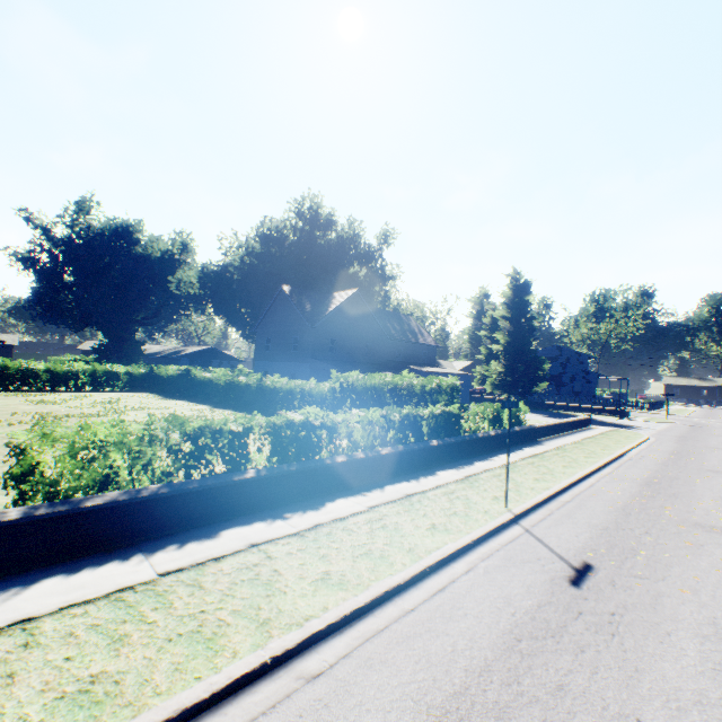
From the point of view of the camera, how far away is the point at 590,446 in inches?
666

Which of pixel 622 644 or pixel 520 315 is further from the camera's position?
pixel 520 315

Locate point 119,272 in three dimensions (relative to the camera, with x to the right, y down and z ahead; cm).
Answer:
(-3970, -1453, 5922)

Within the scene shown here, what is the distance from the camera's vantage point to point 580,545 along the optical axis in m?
6.65

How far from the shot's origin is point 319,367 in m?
31.8

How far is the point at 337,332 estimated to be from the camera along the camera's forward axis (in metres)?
35.2

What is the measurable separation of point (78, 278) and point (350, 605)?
72272 mm

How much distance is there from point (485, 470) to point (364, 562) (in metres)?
6.99

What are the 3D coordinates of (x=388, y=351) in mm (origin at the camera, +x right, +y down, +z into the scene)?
(3103, -1077, 40531)

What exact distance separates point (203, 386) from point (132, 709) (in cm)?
2752

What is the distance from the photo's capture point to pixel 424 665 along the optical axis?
12.1 feet

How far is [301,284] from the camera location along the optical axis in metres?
48.8

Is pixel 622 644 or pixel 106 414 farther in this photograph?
pixel 106 414

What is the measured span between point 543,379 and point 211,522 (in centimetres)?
4057

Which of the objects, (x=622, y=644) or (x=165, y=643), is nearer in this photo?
(x=165, y=643)

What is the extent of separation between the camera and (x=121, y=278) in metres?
63.6

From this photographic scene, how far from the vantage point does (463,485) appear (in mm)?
9555

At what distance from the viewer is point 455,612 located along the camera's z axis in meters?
4.56

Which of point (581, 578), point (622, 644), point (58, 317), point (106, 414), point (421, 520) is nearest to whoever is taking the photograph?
point (622, 644)

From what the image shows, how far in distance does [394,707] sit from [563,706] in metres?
1.56

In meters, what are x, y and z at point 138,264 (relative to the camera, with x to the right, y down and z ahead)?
(-36.99, -16.01, 59.94)

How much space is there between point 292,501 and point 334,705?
468cm

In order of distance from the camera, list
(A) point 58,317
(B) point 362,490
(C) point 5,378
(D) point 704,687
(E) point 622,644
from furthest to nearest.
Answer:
(A) point 58,317 > (C) point 5,378 > (B) point 362,490 > (E) point 622,644 > (D) point 704,687
